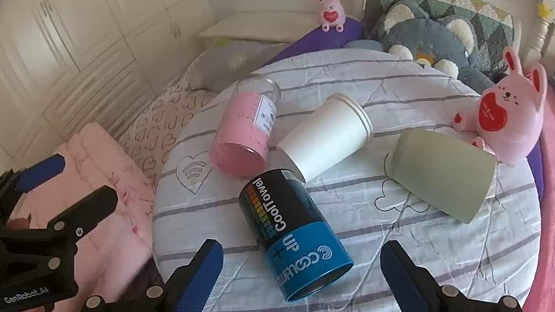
farther from viewpoint the white paper cup vs the black-and-blue CoolTowel canister: the white paper cup
the black-and-blue CoolTowel canister tip-to-tip length: 115 millimeters
breadth of the black-and-blue CoolTowel canister: 53 millimeters
measured depth of the large pink bunny toy located at column 331, row 15: 750 millimeters
